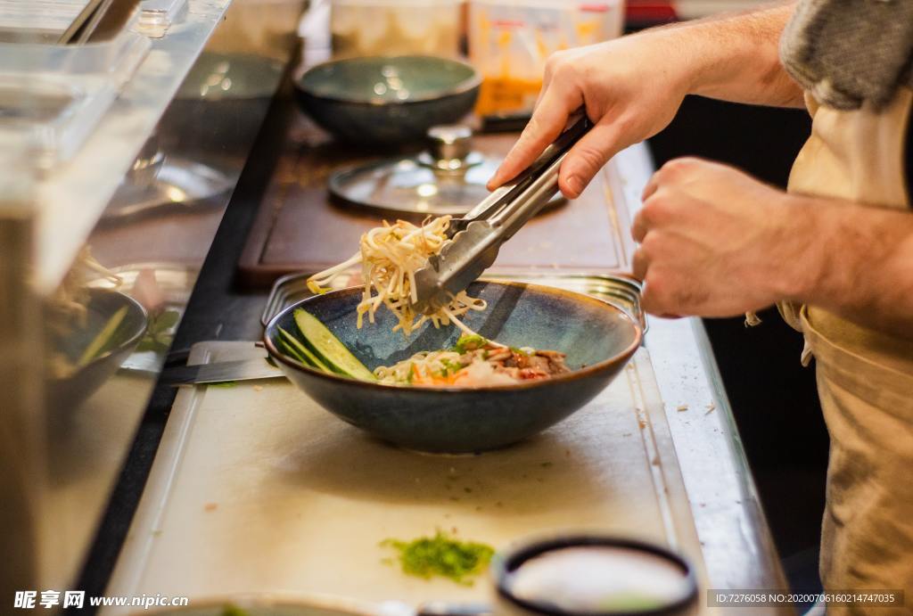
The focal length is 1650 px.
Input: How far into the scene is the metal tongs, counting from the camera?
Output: 1075 mm
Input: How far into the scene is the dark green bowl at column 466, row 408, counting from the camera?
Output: 966 mm
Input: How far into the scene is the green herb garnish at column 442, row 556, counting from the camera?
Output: 926 mm
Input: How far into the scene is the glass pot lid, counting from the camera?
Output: 1511 mm
